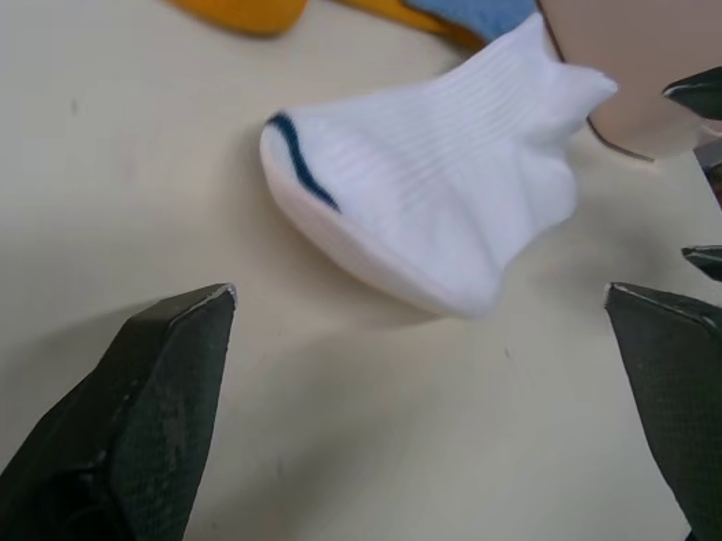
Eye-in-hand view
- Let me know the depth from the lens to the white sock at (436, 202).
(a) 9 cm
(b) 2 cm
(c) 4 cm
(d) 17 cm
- (d)
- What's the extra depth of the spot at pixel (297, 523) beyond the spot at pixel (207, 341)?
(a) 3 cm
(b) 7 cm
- (a)
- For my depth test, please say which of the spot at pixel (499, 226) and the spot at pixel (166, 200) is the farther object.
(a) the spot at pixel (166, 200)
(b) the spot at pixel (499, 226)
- (b)
